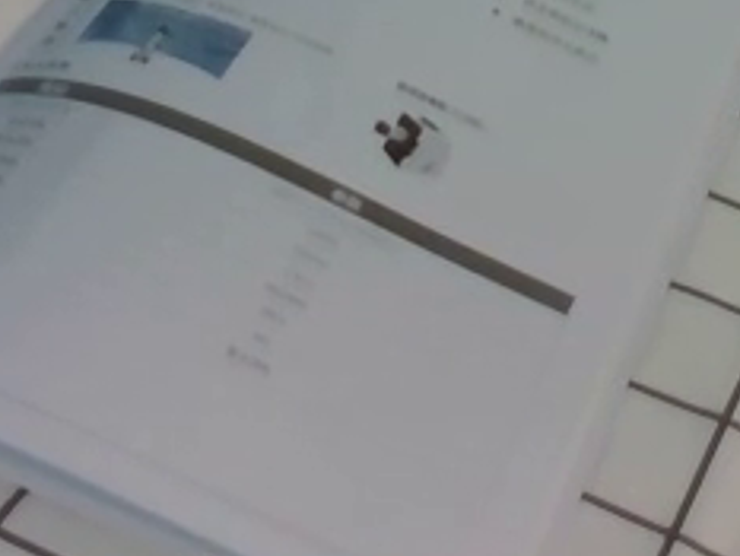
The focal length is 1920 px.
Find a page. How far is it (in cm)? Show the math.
Position in the image: (290, 249)
Endpoints: (20, 61), (639, 319)
Size in pixels = √((639 − 20)² + (319 − 61)²) = 671 px
Actual size ≈ 19.7 cm
Depth = focal length × actual size / size in pixels = 1920 × 19.7 / 671 = 56.4 cm
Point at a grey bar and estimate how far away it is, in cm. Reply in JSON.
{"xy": [134, 106], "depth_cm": 55.4}
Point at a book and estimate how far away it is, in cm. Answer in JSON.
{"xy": [211, 160], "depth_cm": 54.3}
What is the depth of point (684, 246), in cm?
56.9
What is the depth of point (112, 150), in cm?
54.0
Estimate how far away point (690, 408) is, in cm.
52.4
